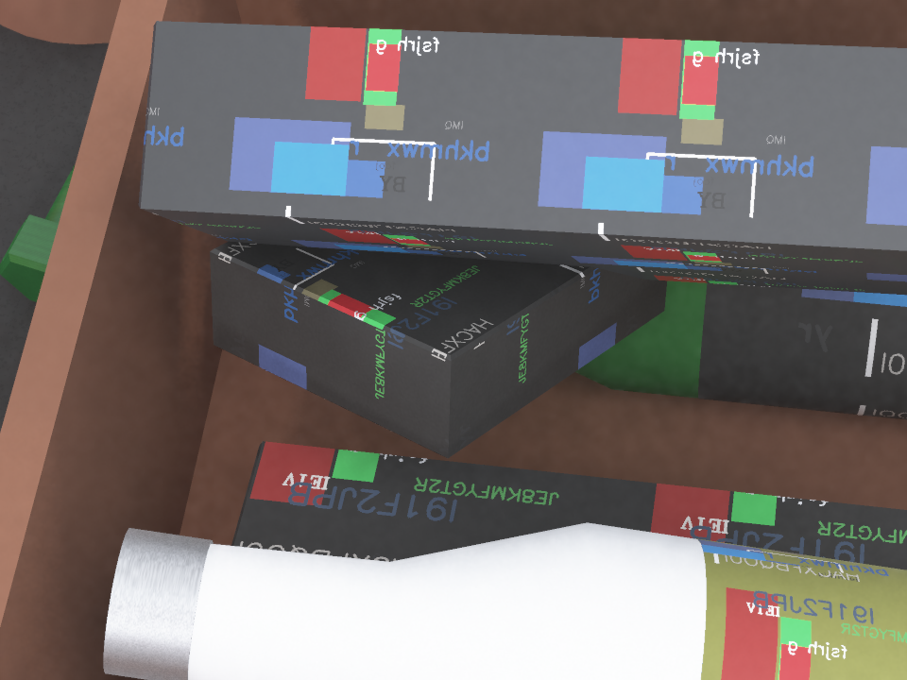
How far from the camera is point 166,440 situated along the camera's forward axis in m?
0.557

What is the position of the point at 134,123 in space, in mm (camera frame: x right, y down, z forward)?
(-75, -51, 502)

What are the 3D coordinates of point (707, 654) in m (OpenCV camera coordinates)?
(0.049, 0.061, 0.415)

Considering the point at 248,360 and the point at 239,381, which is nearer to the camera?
the point at 248,360

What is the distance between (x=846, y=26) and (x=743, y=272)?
105mm

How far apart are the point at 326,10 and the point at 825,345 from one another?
162mm

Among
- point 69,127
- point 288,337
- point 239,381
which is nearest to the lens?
point 288,337

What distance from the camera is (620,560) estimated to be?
426 millimetres

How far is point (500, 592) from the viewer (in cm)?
42.3

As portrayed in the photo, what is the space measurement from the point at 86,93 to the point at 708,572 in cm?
30.6

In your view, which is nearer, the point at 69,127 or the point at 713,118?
the point at 713,118

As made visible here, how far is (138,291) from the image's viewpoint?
51.8 cm

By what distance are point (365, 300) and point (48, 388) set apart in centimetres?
7.2

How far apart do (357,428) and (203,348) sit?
4.8 centimetres

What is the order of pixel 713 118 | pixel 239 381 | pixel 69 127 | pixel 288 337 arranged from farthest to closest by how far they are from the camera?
1. pixel 69 127
2. pixel 239 381
3. pixel 288 337
4. pixel 713 118

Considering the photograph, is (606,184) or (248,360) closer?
(606,184)

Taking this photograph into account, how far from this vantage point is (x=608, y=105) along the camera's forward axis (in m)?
0.424

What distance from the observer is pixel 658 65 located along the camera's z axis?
422 mm

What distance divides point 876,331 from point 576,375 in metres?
0.093

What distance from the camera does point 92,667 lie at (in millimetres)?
511

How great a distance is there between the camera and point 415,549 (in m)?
0.503

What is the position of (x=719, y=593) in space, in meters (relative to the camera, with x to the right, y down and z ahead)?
(0.052, 0.050, 0.422)

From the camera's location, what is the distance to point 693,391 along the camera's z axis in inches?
22.01
